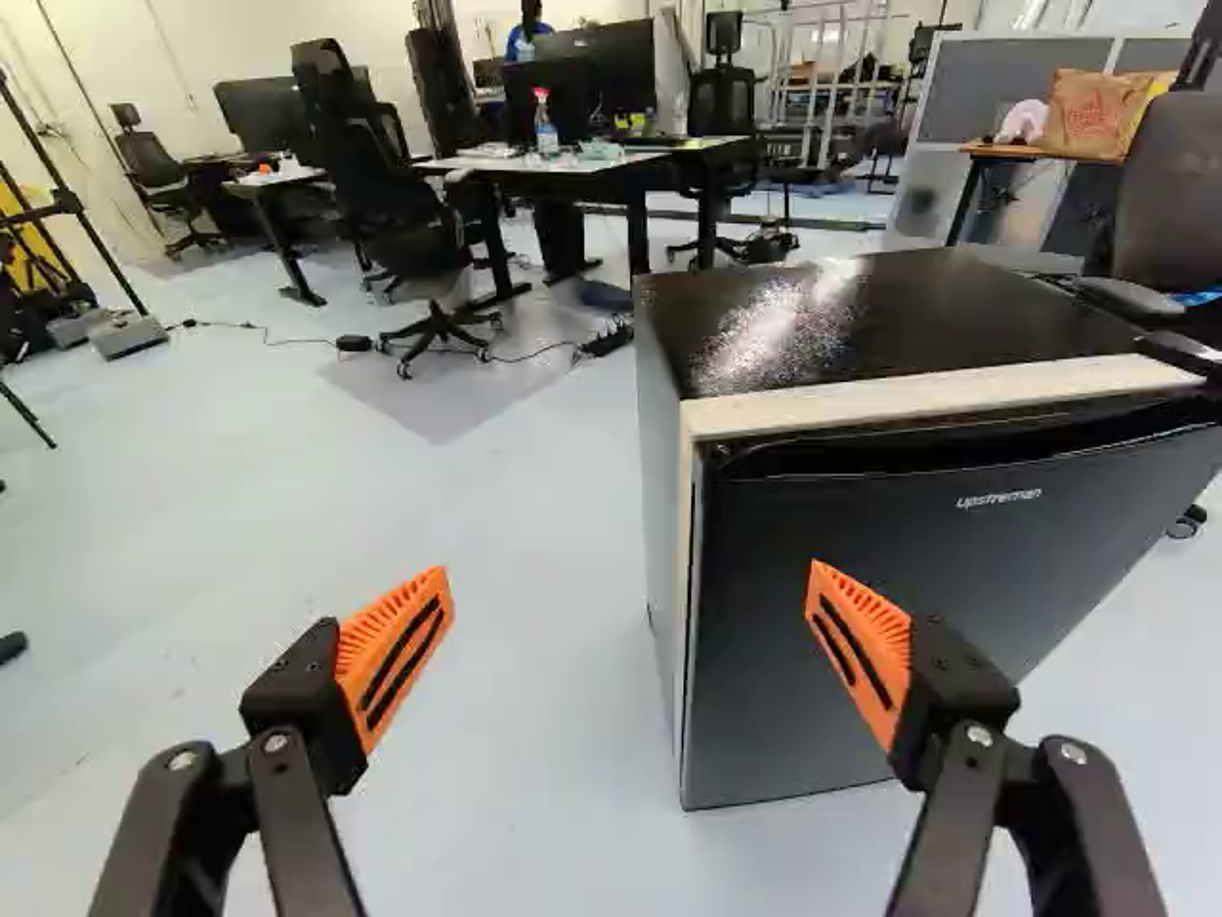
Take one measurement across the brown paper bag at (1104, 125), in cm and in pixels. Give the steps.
Physical size ≈ 35.0 cm
Endpoints: (1104, 159), (1106, 71)
Size in pixels = √((1106 - 1104)² + (159 - 71)²) = 88 px
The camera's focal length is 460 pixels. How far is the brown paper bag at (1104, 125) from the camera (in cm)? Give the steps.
Distance = focal length × physical size / size in pixels = 460 × 35.0 / 88 = 183.0 cm
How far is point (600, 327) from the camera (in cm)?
253.5
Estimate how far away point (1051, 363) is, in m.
0.379
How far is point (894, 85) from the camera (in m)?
4.809
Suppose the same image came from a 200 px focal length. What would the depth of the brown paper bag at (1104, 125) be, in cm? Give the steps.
Distance = focal length × physical size / size in pixels = 200 × 35.0 / 88 = 79.5 cm
